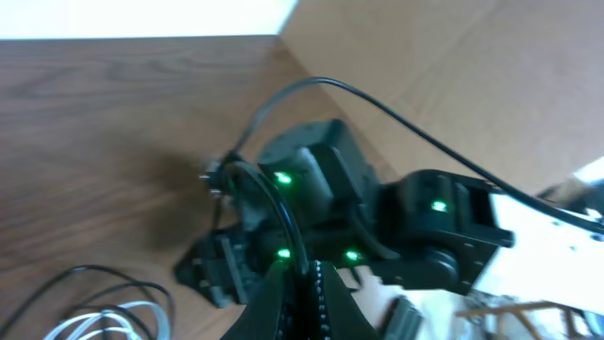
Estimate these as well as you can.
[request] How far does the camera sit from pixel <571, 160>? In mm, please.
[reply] 675 mm.
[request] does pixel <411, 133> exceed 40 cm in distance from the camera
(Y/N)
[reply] Y.
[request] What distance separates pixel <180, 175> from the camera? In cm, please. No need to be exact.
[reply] 50 cm.
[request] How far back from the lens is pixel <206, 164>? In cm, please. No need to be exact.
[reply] 54 cm.
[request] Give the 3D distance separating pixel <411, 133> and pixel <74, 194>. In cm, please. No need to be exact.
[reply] 75 cm.
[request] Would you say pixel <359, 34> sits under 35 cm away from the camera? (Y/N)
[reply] N.
